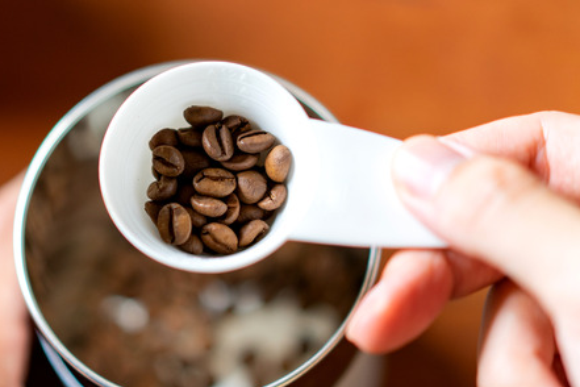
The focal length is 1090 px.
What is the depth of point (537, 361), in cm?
26.1
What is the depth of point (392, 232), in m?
0.250
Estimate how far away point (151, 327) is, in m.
0.353
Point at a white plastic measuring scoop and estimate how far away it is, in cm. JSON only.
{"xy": [313, 180], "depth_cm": 24.6}
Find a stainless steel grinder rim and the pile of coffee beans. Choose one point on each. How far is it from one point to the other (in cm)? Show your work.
Stainless steel grinder rim: pixel (37, 311), depth ~ 25.5 cm
Pile of coffee beans: pixel (216, 182), depth ~ 26.2 cm
Offset in the image plane ~ 5.2 cm
Depth offset = 26.2 - 25.5 = 0.7 cm
Total distance = sqrt(offset in the image plane**2 + depth offset**2) = sqrt(5.2**2 + 0.7**2) = 5.2 cm
